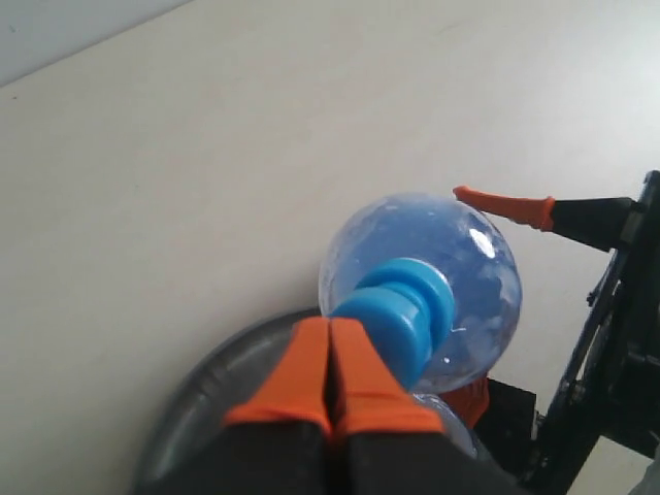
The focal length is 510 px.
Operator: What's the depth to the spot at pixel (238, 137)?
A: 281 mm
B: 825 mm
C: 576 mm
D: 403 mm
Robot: D
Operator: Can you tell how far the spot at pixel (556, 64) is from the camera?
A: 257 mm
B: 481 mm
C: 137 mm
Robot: B
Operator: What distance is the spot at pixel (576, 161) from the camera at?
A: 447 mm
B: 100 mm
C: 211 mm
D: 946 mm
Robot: A
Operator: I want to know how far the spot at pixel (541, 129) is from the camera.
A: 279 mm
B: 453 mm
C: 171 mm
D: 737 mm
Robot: B
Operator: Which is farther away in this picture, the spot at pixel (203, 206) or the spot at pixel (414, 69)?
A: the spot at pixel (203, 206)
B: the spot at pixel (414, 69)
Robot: B
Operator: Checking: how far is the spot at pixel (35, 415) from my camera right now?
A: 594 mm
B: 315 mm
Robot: B
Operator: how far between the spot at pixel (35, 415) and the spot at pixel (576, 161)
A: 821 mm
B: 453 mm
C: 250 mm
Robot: B
